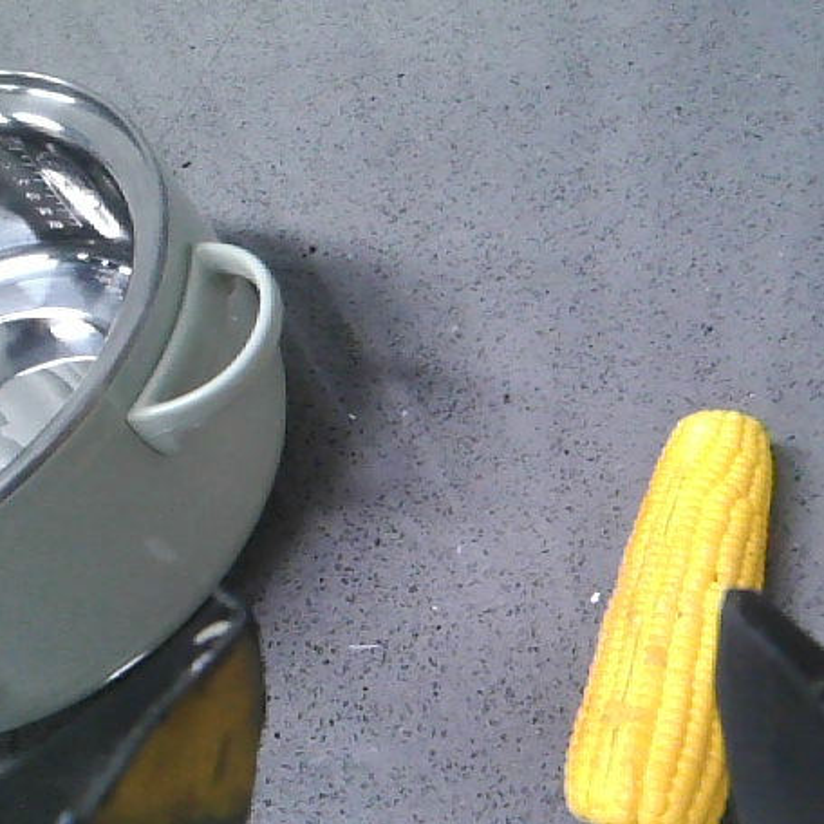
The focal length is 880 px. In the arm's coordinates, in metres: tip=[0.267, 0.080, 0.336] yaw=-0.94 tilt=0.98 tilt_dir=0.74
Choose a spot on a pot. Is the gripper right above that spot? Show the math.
Pot: at (100, 524)
Where the gripper would land: below the picture
Gap right in the picture: about -0.143 m
Gap up in the picture: about 0.097 m
Picture right, in the arm's axes = (cos(yaw), sin(yaw)) = (cos(-0.94), sin(-0.94)) = (0.590, -0.808)
Picture up, in the arm's axes = (-sin(yaw), cos(yaw)) = (0.808, 0.590)
Move = gap right * picture right + gap up * picture up = -0.143 * (0.590, -0.808) + 0.097 * (0.808, 0.590) = (-0.006, 0.173) m
Target = tip + move = (0.267, 0.080) + (-0.006, 0.173) = (0.261, 0.253) m
Length of the move = sqrt((-0.006)^2 + 0.173^2) = 0.173 m
Lined up (within 0.02 m)? 0.173 >= 0.02, so no
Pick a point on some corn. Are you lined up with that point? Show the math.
Corn: at (676, 633)
Where the gripper would land: below the picture
Gap right in the picture: about 0.032 m
Gap up in the picture: about 0.064 m
Picture right, in the arm's axes = (cos(yaw), sin(yaw)) = (cos(-0.94), sin(-0.94)) = (0.590, -0.808)
Picture up, in the arm's axes = (-sin(yaw), cos(yaw)) = (0.808, 0.590)
Move = gap right * picture right + gap up * picture up = 0.032 * (0.590, -0.808) + 0.064 * (0.808, 0.590) = (0.071, 0.012) m
Target = tip + move = (0.267, 0.080) + (0.071, 0.012) = (0.338, 0.092) m
Length of the move = sqrt(0.071^2 + 0.012^2) = 0.072 m
Lined up (within 0.02 m)? 0.072 >= 0.02, so no
